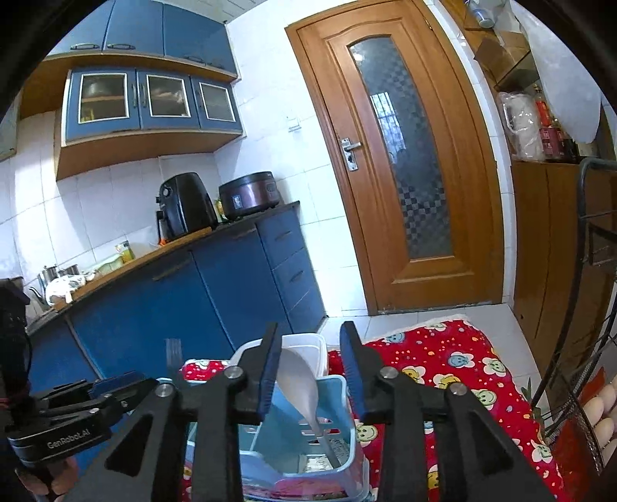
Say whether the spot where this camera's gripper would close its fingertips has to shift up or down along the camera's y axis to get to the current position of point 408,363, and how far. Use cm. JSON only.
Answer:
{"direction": "down", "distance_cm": 9.7}

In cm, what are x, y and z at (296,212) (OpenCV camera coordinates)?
(-7.6, -32.7, 136.2)

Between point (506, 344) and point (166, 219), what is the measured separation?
1662mm

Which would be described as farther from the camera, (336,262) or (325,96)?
(336,262)

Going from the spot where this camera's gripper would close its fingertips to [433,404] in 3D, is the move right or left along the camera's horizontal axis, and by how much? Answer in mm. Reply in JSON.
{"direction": "right", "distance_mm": 42}

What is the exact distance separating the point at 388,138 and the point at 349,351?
4.001 feet

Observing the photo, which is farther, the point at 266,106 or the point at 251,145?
the point at 251,145

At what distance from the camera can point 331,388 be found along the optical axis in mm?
152

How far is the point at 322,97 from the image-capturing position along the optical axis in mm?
1045

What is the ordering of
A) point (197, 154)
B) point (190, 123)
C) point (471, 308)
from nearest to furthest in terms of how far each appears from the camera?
1. point (190, 123)
2. point (471, 308)
3. point (197, 154)

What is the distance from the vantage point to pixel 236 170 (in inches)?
56.16

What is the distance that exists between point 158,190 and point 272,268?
2.574ft

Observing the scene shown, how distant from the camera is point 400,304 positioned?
52.99 inches

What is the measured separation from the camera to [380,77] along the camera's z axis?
88.8 centimetres

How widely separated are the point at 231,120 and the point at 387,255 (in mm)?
1240

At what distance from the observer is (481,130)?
0.790 meters

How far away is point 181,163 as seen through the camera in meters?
1.191

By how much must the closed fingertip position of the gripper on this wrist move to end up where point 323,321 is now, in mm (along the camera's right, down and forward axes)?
(92, 317, 1422)

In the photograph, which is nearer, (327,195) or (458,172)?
(458,172)

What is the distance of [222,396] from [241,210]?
1170 millimetres

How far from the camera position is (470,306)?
1155 millimetres

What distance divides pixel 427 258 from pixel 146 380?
131.3 centimetres

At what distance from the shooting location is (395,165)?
42.16 inches

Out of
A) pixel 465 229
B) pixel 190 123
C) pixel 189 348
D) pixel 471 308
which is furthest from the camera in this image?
pixel 471 308

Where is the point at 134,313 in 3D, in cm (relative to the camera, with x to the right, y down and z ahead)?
(-47.6, 12.2, 50.5)

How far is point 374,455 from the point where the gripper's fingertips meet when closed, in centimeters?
18.7

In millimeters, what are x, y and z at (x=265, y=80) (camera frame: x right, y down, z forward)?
(-273, -1160, 1101)
